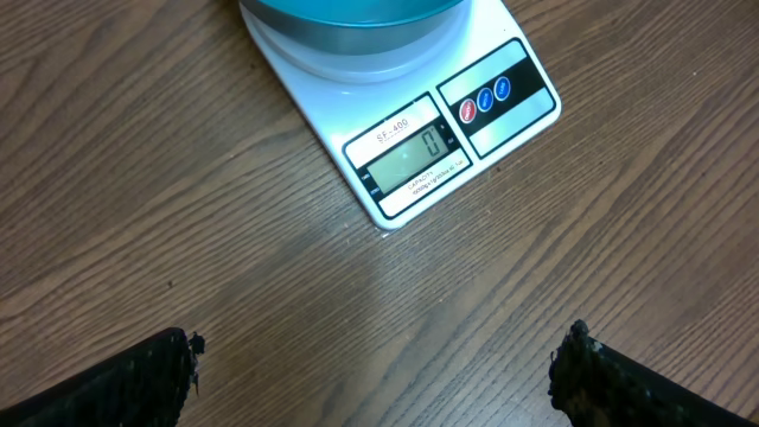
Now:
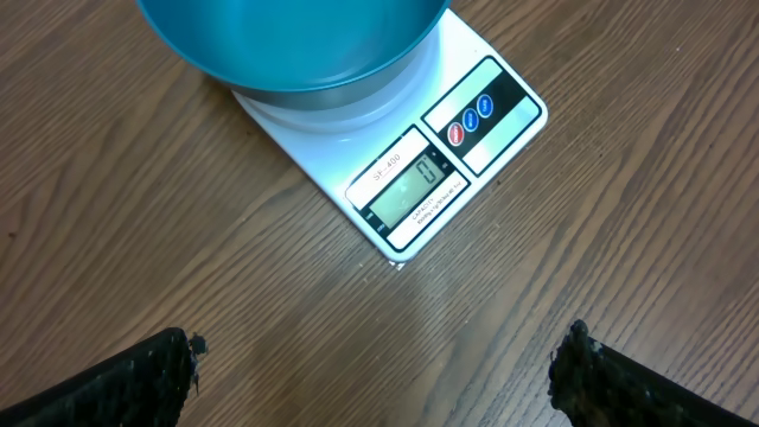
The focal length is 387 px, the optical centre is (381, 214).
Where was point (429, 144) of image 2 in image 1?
[440, 115]
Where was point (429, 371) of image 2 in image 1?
[395, 342]
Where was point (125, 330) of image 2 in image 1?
[83, 248]
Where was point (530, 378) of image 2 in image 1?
[491, 365]
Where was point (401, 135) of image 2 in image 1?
[413, 101]
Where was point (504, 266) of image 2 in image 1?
[488, 252]
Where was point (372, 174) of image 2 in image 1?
[376, 135]
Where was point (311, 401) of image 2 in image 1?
[271, 352]
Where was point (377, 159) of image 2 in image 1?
[384, 120]
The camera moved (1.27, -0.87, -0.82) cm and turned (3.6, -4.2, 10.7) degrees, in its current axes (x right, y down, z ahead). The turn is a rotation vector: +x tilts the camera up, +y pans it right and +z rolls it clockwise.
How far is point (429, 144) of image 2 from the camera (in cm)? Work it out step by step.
Same point in image 1: (440, 115)
Lens distortion: small
With the camera's turn undone = (440, 115) rotated by (-3.6, 4.2, -10.7) degrees = (451, 128)
Shift in x = 451 − 429 = 22 px
Pixels from centre = 451 − 381 = 70 px
Depth = (focal length × move right − pixels from centre × move ahead) ÷ shift = (387 × 1.27 − 70 × (-0.82)) ÷ 22 = (491.49 − (-57.4)) ÷ 22 = 548.89 ÷ 22 = 24.9 cm
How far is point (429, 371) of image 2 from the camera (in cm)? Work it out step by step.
Same point in image 1: (395, 342)
Lens distortion: small
With the camera's turn undone = (395, 342) rotated by (-3.6, 4.2, -10.7) degrees = (451, 363)
Shift in x = 451 − 429 = 22 px
Pixels from centre = 451 − 381 = 70 px
Depth = (focal length × move right − pixels from centre × move ahead) ÷ shift = (387 × 1.27 − 70 × (-0.82)) ÷ 22 = (491.49 − (-57.4)) ÷ 22 = 548.89 ÷ 22 = 24.9 cm
